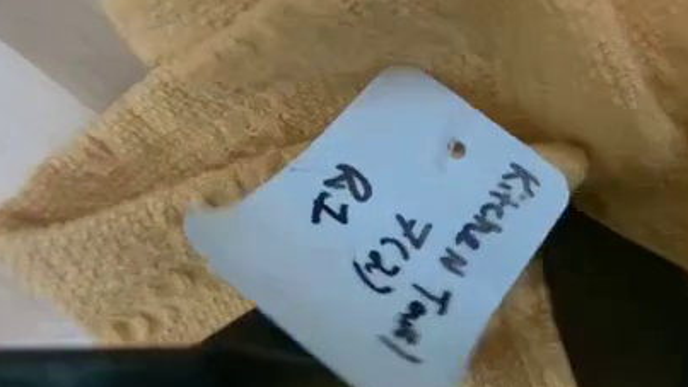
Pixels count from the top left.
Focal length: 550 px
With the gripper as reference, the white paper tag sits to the left.
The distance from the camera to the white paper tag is 3.1 inches.
